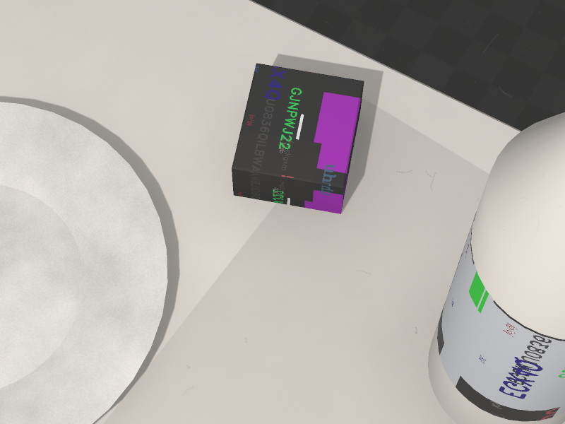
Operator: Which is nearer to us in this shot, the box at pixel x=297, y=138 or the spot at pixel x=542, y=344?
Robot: the spot at pixel x=542, y=344
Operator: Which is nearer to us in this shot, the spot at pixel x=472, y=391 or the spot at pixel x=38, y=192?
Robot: the spot at pixel x=472, y=391
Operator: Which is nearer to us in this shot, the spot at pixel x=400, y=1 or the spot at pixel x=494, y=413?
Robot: the spot at pixel x=494, y=413
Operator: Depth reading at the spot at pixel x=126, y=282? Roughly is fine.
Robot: 615 mm
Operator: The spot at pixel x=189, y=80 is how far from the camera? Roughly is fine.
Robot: 678 mm
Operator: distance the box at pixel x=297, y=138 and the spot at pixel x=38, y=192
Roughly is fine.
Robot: 138 mm
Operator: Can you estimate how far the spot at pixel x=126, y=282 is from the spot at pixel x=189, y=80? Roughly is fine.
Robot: 127 mm
